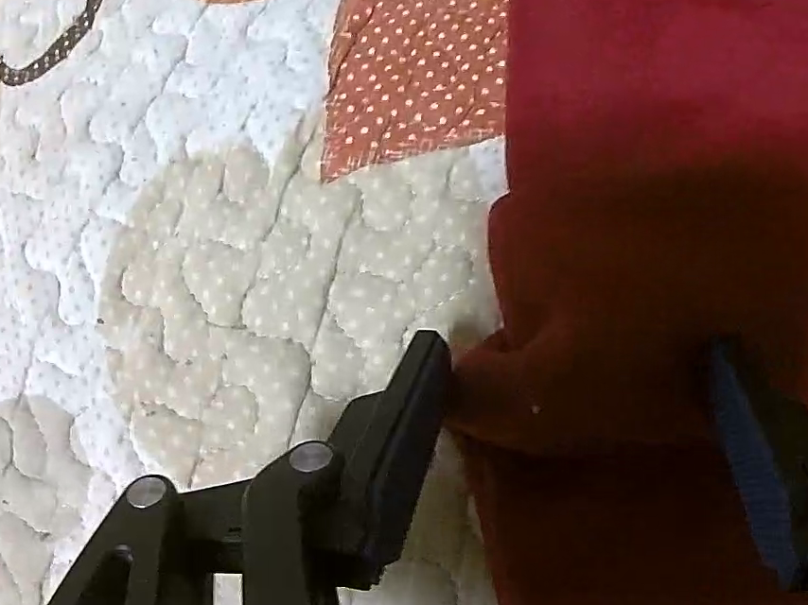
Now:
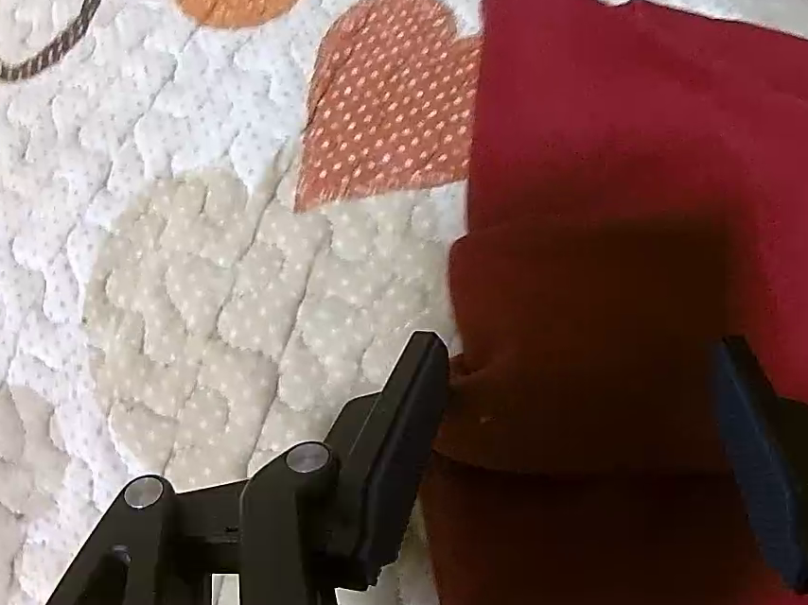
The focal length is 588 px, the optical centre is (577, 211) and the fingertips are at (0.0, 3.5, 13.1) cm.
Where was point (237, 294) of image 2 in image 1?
[261, 278]
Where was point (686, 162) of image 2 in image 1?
[742, 101]
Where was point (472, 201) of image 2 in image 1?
[510, 159]
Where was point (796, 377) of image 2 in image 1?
out of view
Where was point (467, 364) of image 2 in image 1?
[508, 340]
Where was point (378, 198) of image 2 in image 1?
[412, 160]
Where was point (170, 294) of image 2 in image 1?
[189, 284]
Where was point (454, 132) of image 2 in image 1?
[490, 84]
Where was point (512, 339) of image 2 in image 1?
[555, 311]
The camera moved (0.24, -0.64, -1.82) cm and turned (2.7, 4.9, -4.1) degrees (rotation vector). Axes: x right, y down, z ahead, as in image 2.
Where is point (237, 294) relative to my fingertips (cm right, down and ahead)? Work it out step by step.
Same point in image 1: (261, 278)
Lens distortion: too large to triangulate
Estimated depth: about 14.5 cm
Right of the camera: about -9.6 cm
Down from the camera: about 2.3 cm
From the fingertips = (right, down, depth) - fingertips = (-9.6, 2.3, 14.5) - (0.0, 3.5, 13.1) = (-9.6, -1.2, 1.4) cm
Between the fingers? no
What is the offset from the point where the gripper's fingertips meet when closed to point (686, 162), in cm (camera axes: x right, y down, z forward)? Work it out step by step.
Same point in image 1: (742, 101)
Lens distortion: too large to triangulate
Estimated depth: about 17.0 cm
Right of the camera = (x - centre x) * depth / focal length = (686 - 577) * 17.0 / 588 = 3.2 cm
Down from the camera = (y - centre y) * depth / focal length = (162 - 211) * 17.0 / 588 = -1.4 cm
From the fingertips = (right, down, depth) - fingertips = (3.2, -1.4, 17.0) - (0.0, 3.5, 13.1) = (3.2, -4.9, 3.9) cm
Between the fingers? no
